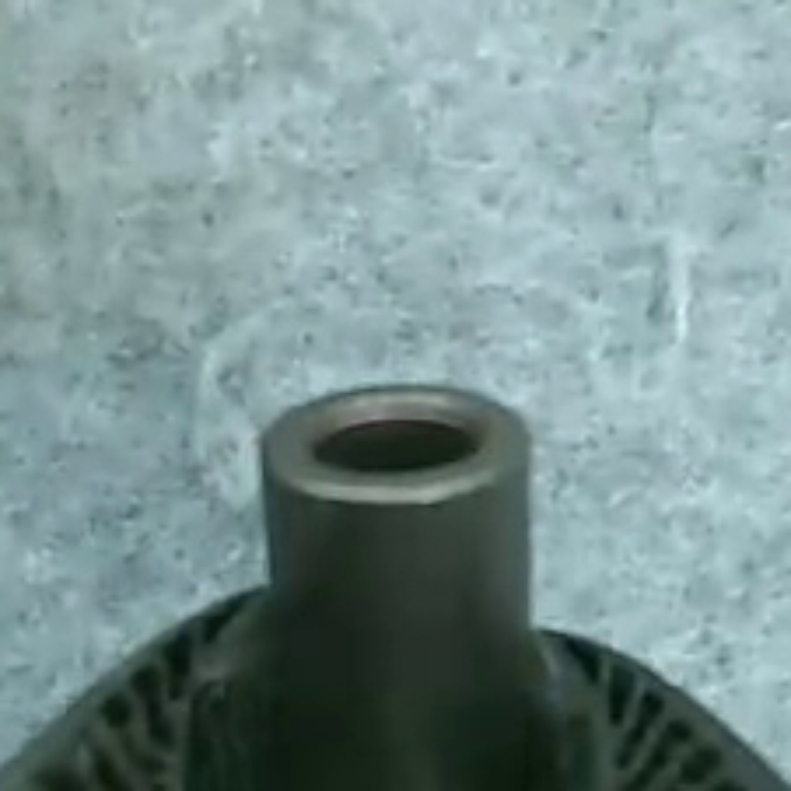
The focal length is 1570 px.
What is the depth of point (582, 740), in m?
0.111
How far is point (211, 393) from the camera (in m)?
0.183
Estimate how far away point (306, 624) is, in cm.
10.7
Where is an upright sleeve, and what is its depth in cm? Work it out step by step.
Position in the image: (397, 540)
Edge pixels: (228, 682), (540, 639)
Apparent span = √((540 − 228)² + (682 − 639)²) = 315 px
Physical span ≈ 2.2 cm
Distance from the camera = focal length × physical span ÷ apparent span = 1570 × 2.2 ÷ 315 = 11.0 cm
